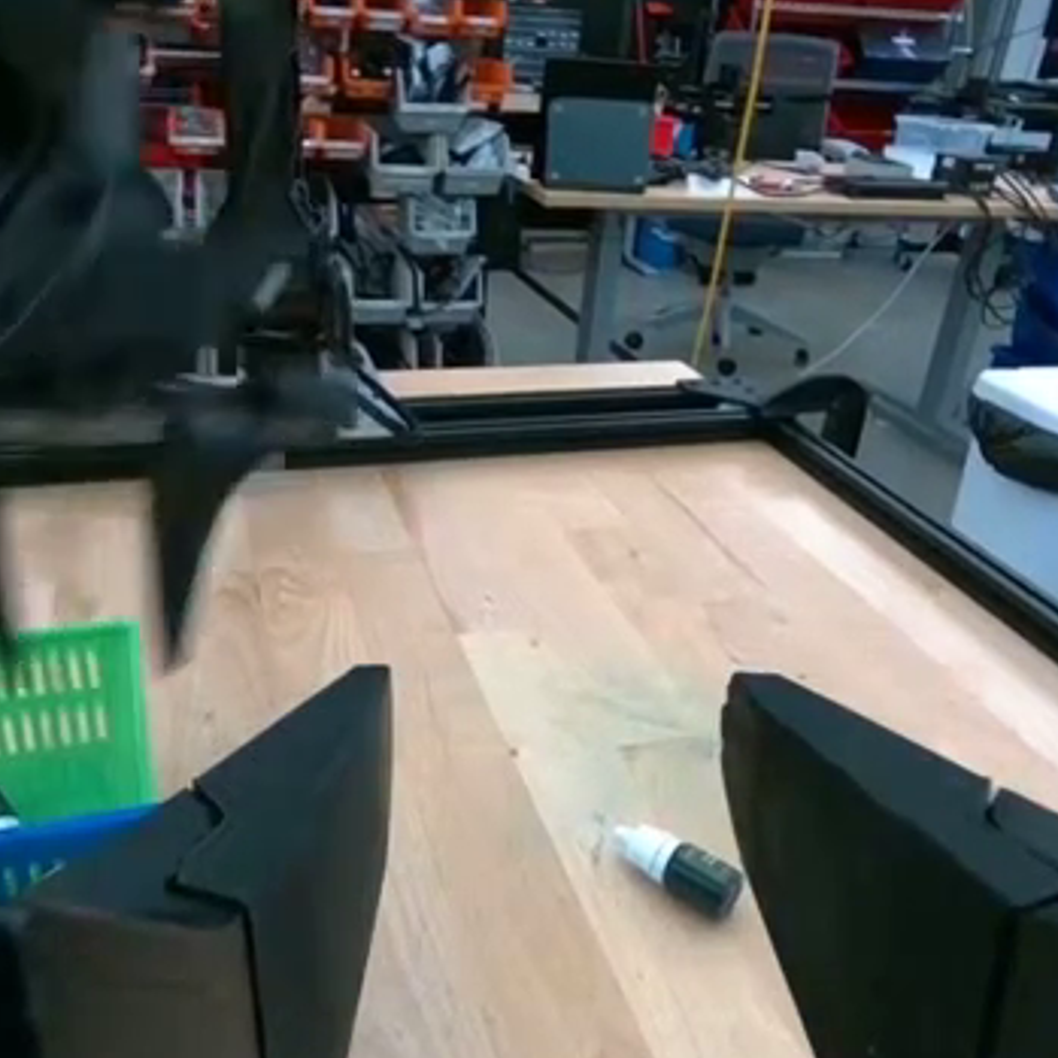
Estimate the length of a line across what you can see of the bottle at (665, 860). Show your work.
Physical span: about 5.0 cm
Opposite edges: (613, 832), (735, 900)
Span in the image = sqrt((735 - 613)^2 + (900 - 832)^2) = 140 px
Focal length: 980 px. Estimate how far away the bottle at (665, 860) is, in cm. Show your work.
Distance from the camera = focal length * physical span / span in the image = 980 * 5.0 / 140 = 35.0 cm
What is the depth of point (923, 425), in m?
3.001
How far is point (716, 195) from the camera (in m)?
2.234
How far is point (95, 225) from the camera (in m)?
0.258
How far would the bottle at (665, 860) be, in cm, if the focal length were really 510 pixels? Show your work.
Distance from the camera = focal length * physical span / span in the image = 510 * 5.0 / 140 = 18.2 cm
